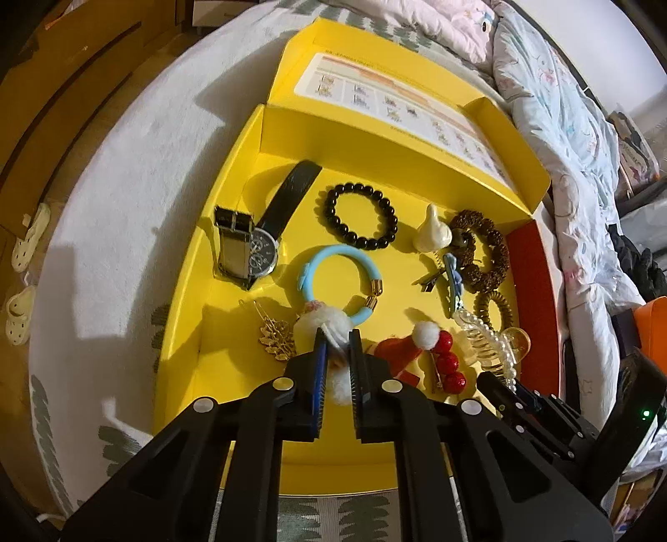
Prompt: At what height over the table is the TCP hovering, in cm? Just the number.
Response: 3.6

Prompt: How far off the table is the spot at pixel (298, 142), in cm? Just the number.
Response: 0.0

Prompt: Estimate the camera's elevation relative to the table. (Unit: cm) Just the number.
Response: 16.7

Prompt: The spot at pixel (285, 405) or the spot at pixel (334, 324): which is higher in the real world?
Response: spot at pixel (285, 405)

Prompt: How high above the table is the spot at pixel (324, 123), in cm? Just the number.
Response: 2.7

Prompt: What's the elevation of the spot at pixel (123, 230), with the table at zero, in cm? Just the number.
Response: 0.0

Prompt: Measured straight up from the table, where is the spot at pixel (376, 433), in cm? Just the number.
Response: 9.7

